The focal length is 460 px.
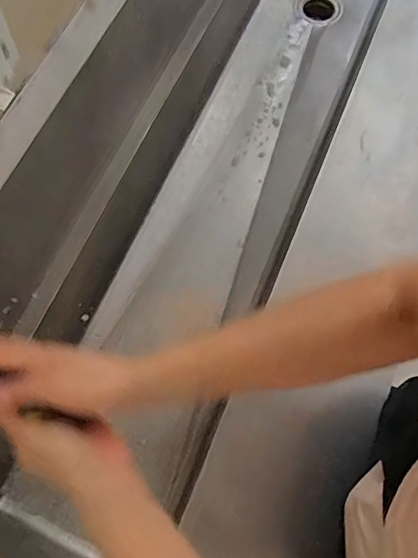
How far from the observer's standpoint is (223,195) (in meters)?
0.990

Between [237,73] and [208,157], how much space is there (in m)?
0.214

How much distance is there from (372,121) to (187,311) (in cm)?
47.7

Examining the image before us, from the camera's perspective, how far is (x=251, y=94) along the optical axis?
3.420 feet

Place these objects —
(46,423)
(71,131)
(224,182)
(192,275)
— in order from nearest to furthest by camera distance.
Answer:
(46,423)
(71,131)
(192,275)
(224,182)

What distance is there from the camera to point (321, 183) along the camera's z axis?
788 mm

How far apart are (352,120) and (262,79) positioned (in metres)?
0.364

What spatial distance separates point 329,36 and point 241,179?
471 mm

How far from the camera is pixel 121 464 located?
0.348 meters

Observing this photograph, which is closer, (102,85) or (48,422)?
(48,422)

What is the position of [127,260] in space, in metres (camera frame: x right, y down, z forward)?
(-0.165, -0.036, 0.899)

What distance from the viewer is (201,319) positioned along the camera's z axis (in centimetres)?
91.0

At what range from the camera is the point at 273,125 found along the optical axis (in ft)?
3.437

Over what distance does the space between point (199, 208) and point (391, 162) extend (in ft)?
1.228

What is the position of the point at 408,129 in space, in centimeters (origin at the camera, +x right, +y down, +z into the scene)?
(34.7, -26.3, 82.2)

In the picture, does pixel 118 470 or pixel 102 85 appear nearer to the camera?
pixel 118 470

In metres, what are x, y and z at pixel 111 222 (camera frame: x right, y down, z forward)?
(-0.209, -0.119, 0.954)

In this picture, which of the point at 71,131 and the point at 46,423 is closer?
the point at 46,423

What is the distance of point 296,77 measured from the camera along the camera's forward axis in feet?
3.622

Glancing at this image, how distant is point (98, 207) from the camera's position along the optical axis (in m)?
0.756

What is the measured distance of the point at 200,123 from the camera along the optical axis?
101.3 cm

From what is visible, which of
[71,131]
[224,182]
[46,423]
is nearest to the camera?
[46,423]

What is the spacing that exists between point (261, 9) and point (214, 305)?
715 mm
